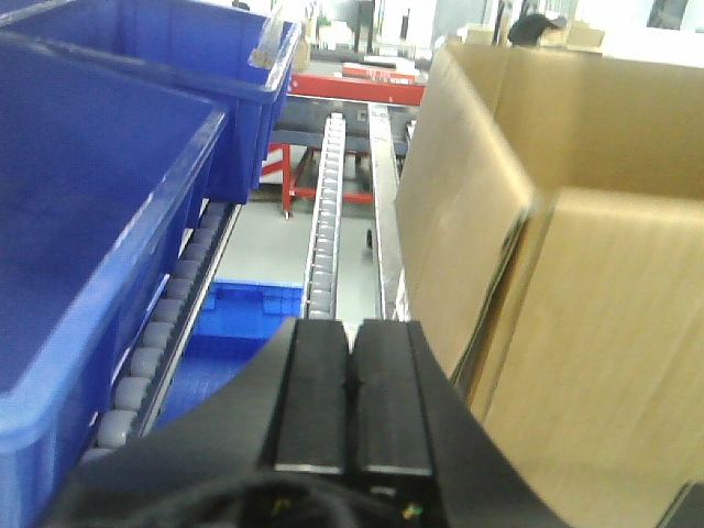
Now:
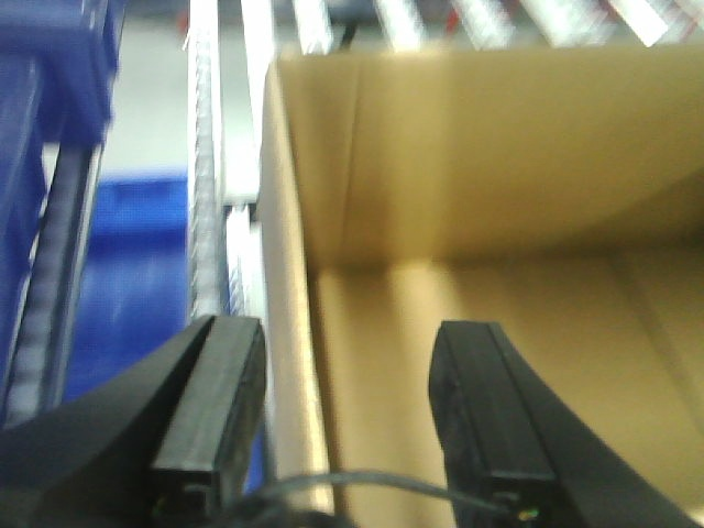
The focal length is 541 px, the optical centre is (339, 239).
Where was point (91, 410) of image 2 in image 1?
on the gripper
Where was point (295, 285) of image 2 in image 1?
[480, 112]
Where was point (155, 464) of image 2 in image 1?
on the gripper
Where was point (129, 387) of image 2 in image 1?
on the gripper
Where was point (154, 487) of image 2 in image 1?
on the gripper
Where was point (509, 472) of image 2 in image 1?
on the gripper
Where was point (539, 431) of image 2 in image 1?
on the gripper
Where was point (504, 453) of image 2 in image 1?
on the gripper
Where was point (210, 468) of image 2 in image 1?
on the gripper
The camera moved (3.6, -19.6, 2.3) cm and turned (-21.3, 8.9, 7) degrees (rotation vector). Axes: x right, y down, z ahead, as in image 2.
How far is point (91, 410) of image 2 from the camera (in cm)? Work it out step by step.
Match in image 1: it moves with the camera, so can't triangulate
Depth by eye ≈ 7.7 cm
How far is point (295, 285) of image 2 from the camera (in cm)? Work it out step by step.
Match in image 1: (480, 112)
Lens distortion: small
Corrected for the turn = (480, 112) rotated by (21.3, -8.9, -7) degrees = (377, -140)
Parallax in y = -140 - 285 = -425 px
Pixels from centre = -140 - 239 = -379 px
Depth = (focal length * move down - pixels from centre * move ahead) / parallax = (541 * (-19.6) - (-379) * 2.3) / (-425) = (-10603.6 - (-871.7)) / (-425) = -9731.9 / (-425) = 22.9 cm
